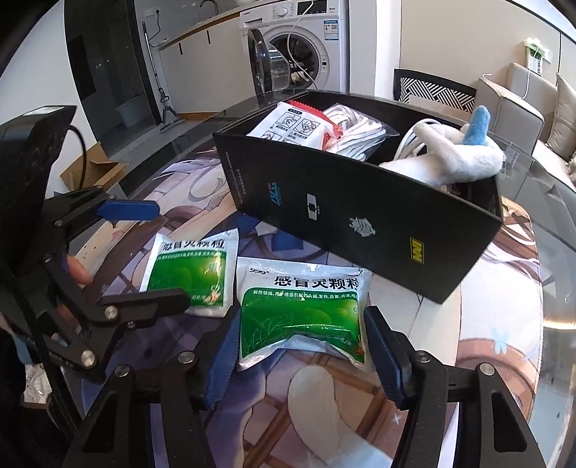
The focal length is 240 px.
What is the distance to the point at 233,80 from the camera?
54.55 inches

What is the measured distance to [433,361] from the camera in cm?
6.3

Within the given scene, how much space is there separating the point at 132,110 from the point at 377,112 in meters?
3.51

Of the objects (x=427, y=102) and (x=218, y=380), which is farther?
(x=427, y=102)

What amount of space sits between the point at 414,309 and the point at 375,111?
0.16m

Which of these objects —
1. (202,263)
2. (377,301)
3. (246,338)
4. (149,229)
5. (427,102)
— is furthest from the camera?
(427,102)

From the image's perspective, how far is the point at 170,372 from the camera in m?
0.06

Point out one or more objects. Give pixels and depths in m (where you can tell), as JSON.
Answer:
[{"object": "cardboard box", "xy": [94, 172]}, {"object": "black box", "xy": [353, 218], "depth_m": 0.124}, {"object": "white packet", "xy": [292, 126], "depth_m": 0.145}, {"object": "white-and-blue plush toy", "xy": [457, 154], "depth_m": 0.088}, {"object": "washing machine", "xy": [303, 46]}, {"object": "patterned chair", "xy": [434, 89], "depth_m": 1.047}]

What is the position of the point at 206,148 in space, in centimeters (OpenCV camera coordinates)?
(-11.9, -12.7, 31.3)

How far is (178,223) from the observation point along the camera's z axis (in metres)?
0.20

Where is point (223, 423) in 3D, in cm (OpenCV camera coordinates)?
(-3.7, 9.9, 9.1)

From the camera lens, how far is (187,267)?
0.492 feet

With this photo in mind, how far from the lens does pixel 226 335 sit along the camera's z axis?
0.09 metres

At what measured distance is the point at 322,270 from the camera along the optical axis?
0.451 ft

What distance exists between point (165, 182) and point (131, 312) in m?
0.21

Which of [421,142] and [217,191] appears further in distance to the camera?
[217,191]

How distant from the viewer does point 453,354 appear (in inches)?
3.81

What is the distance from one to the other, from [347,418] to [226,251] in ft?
0.42
